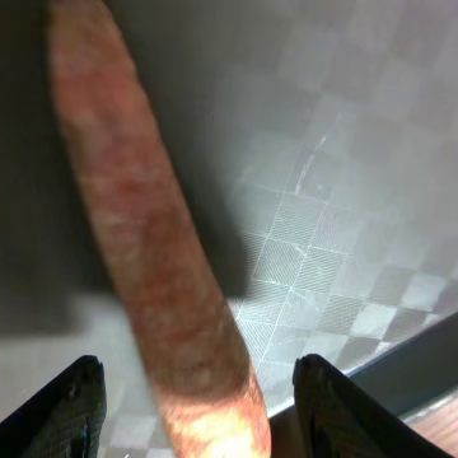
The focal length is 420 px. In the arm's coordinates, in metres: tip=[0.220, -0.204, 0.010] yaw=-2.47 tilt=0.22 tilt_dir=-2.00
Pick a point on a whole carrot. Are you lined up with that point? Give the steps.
Whole carrot: at (197, 363)
Going straight down, the gripper lands at: (191, 375)
Error right in the image ≈ 0.001 m
Error up in the image ≈ 0.007 m
Image right, in the arm's axes = (cos(yaw), sin(yaw)) = (cos(-2.47), sin(-2.47)) = (-0.783, -0.622)
Image up, in the arm's axes = (-sin(yaw), cos(yaw)) = (0.622, -0.783)
Move = error right * image right + error up * image up = 0.001 * (-0.783, -0.622) + 0.007 * (0.622, -0.783) = (0.004, -0.006) m
Target = tip + move = (0.220, -0.204) + (0.004, -0.006) = (0.224, -0.210) m
Distance to move = sqrt(0.004^2 + (-0.006)^2) = 0.007 m
Lined up (within 0.02 m)? 0.007 < 0.02, so yes
